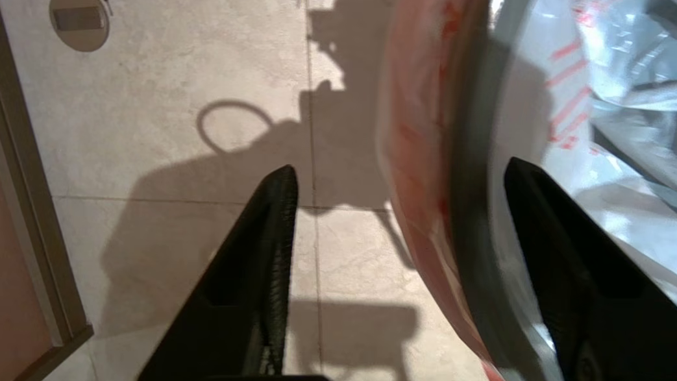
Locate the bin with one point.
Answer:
(478, 215)

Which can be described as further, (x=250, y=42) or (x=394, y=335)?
(x=394, y=335)

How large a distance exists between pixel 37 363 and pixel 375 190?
413 mm

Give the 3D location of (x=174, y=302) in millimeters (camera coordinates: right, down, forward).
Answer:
(-196, 134, 517)

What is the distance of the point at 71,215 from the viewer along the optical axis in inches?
19.63

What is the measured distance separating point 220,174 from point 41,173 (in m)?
0.203

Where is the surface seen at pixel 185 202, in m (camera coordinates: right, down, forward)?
(-0.168, 0.013, 0.473)

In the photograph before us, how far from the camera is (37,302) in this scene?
47.9 cm

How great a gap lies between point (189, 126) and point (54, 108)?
14.7 centimetres

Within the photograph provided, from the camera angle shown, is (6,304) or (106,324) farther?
(106,324)

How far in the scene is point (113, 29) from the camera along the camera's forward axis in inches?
16.83

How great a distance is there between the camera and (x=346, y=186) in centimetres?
44.0

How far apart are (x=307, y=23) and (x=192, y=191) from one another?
0.706ft

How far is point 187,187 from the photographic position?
467 millimetres

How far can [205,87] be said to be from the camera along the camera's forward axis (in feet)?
1.417

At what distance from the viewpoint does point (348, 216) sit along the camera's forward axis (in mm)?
450

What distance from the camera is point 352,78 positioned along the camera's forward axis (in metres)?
0.408

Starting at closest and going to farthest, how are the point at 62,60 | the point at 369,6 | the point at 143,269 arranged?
the point at 369,6
the point at 62,60
the point at 143,269
